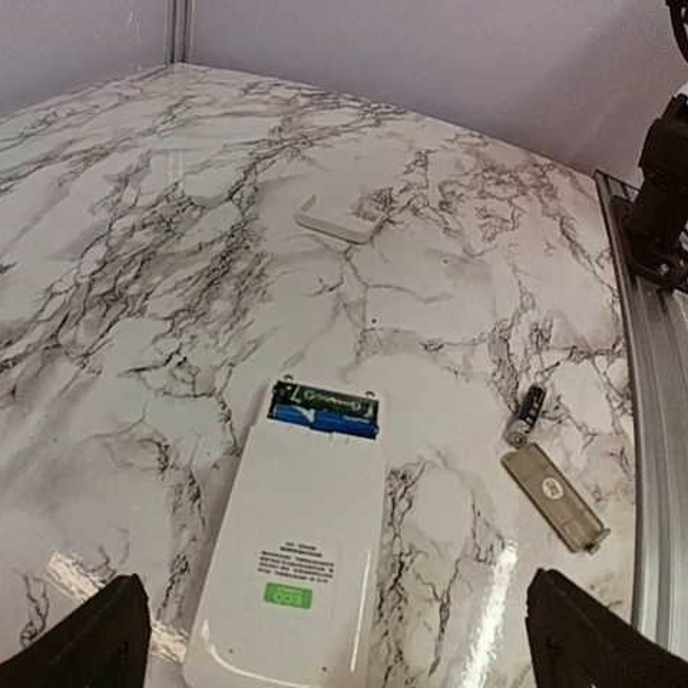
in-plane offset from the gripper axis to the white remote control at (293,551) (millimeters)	left 14, then down 33
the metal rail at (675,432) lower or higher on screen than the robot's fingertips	higher
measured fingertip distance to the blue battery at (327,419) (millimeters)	106
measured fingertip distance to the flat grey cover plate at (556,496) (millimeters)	144
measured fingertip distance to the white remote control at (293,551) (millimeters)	59
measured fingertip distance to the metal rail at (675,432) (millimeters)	254
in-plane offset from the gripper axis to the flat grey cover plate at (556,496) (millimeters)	right 99, then down 52
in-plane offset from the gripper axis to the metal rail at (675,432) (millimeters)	right 206, then down 54
